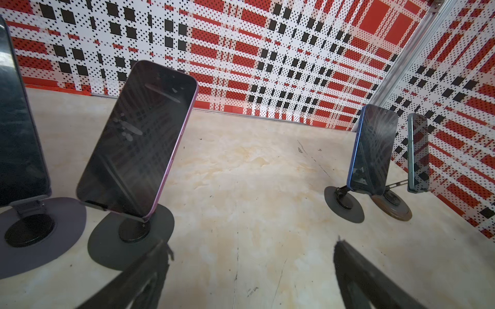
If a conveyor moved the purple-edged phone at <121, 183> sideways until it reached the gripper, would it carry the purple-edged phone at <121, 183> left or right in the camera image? Right.
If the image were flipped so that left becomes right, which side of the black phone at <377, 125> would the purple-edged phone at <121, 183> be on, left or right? Right.
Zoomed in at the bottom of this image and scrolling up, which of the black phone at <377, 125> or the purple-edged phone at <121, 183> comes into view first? The purple-edged phone.
